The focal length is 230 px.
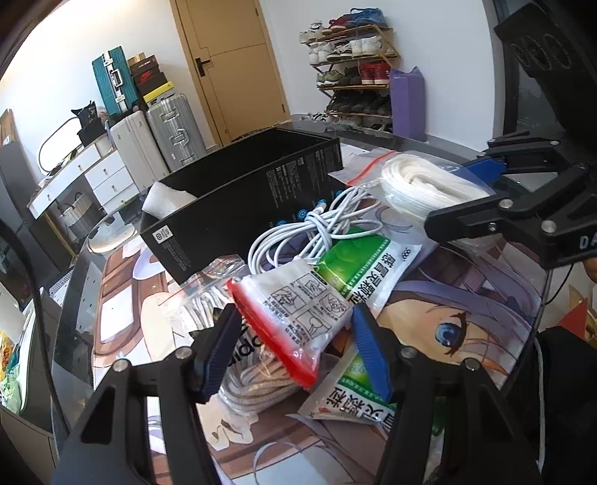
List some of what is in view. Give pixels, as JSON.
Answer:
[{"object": "bundled white charging cable", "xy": [309, 228]}]

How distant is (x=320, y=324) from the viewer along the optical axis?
104 mm

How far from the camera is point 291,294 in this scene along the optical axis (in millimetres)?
113

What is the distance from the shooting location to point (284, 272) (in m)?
0.124

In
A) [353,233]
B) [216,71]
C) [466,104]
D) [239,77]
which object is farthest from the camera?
[239,77]

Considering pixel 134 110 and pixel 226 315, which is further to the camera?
pixel 134 110

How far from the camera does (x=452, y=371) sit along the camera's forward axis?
0.208 feet

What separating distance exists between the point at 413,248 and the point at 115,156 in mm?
1955

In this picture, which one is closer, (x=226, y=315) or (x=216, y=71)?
(x=226, y=315)

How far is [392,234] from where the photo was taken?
188 mm

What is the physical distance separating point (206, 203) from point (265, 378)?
11.9 centimetres

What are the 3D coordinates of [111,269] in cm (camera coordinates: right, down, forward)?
(-26.7, 3.1, 24.9)

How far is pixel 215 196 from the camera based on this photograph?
5.97 inches

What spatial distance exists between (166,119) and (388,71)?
62.61 inches

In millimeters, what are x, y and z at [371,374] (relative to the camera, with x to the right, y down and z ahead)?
(30, 51, 80)

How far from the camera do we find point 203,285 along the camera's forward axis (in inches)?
6.41

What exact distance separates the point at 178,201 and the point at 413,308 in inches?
7.74

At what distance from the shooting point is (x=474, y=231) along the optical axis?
8.9 cm
